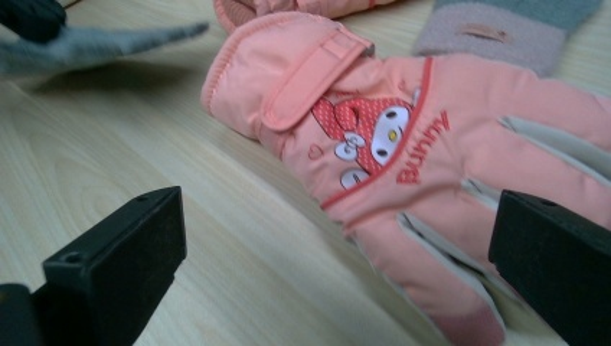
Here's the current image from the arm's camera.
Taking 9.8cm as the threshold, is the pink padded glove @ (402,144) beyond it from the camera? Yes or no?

Yes.

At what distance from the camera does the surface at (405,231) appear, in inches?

4.9

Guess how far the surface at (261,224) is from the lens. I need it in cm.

16.3

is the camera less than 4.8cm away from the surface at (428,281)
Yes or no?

No.

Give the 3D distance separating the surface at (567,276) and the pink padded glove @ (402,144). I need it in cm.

7.6

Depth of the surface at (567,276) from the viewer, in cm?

6.5

